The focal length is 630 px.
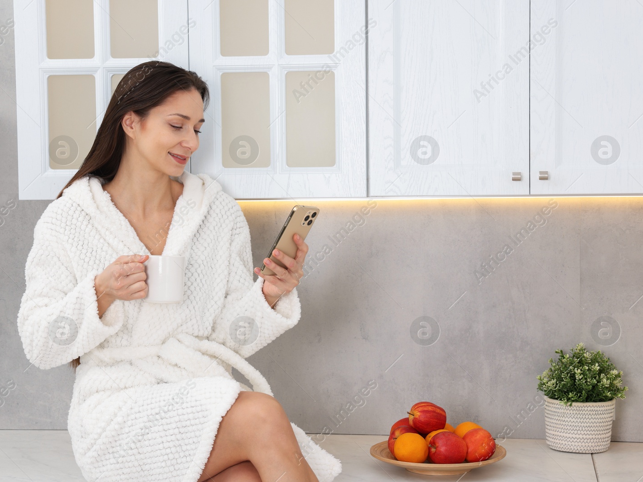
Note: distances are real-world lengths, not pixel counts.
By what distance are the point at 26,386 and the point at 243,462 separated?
972 millimetres

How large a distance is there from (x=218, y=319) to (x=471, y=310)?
70 centimetres

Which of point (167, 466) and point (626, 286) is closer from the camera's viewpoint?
point (167, 466)

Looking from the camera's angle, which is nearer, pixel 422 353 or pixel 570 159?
pixel 570 159

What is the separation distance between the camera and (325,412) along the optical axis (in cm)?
178

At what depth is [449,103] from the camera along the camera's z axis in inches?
56.6

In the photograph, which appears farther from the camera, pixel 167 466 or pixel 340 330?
pixel 340 330

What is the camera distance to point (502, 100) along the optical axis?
142 centimetres

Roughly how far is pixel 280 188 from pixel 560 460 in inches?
37.3

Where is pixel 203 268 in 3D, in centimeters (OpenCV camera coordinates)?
(-27, 6, 147)

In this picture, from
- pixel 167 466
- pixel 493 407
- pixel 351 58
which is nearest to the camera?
pixel 167 466

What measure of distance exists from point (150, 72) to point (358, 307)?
823 mm

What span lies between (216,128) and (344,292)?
580mm

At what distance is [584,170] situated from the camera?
4.58 ft

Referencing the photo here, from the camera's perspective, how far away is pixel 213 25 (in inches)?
58.6

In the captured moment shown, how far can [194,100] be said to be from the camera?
1.44 m

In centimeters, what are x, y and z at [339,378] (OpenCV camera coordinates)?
(5, 39, 177)

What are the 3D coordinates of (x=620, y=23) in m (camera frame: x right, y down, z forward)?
(0.66, -0.48, 1.38)

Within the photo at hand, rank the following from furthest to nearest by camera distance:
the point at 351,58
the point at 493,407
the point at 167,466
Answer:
the point at 493,407 → the point at 351,58 → the point at 167,466

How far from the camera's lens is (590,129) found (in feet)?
4.56

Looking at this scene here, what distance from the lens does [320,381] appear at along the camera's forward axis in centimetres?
178

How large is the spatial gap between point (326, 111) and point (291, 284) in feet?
1.38

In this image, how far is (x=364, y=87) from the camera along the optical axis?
145cm
